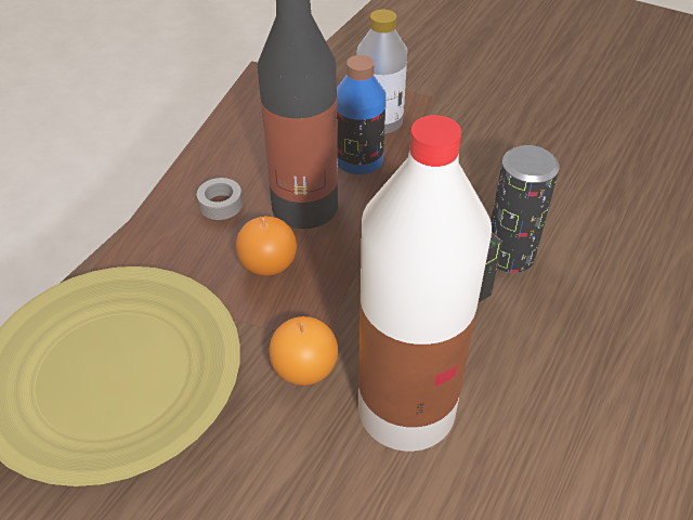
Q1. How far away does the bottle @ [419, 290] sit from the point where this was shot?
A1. Approx. 497 millimeters

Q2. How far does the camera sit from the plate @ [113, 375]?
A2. Approx. 702 millimeters

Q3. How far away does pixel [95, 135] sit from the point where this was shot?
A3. Approx. 2076 millimeters

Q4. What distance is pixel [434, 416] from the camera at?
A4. Approx. 618 millimeters

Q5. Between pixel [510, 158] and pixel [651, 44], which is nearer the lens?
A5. Pixel [510, 158]

